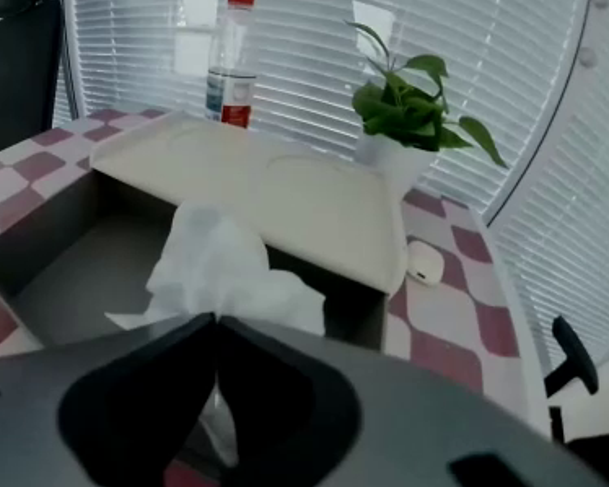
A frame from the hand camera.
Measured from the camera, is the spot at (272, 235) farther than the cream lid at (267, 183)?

no

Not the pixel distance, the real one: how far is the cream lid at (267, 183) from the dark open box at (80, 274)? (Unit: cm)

16.9

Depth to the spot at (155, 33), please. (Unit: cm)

33.0

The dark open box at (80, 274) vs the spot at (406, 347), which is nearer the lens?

dark open box at (80, 274)

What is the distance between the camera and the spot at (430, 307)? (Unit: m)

0.253

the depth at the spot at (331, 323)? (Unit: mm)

199

